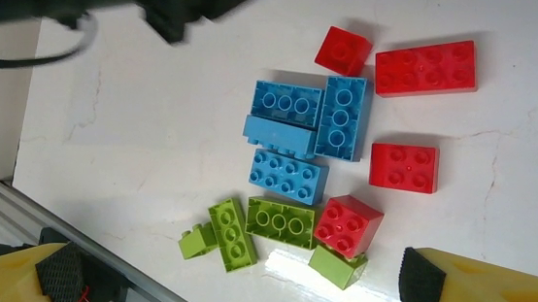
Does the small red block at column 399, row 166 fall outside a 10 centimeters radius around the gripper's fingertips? Yes
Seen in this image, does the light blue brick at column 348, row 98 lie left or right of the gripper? Right
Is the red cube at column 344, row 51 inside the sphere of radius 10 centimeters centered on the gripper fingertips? No
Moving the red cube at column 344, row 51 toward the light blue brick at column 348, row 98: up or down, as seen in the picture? Down
